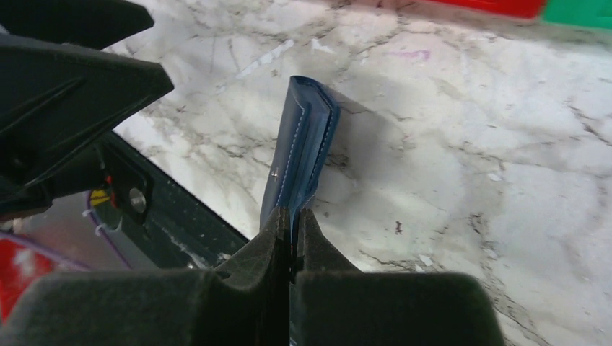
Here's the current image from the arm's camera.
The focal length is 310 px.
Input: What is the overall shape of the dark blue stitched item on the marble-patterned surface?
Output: Long, narrow rectangle
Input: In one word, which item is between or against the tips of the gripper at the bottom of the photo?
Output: Wallet
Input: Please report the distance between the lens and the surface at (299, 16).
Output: 0.205 metres
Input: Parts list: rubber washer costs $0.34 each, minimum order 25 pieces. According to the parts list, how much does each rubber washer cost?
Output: Each rubber washer costs $0.34.
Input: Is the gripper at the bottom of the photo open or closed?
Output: The gripper is closed, or very nearly so.
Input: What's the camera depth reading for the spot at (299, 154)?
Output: 0.157 metres
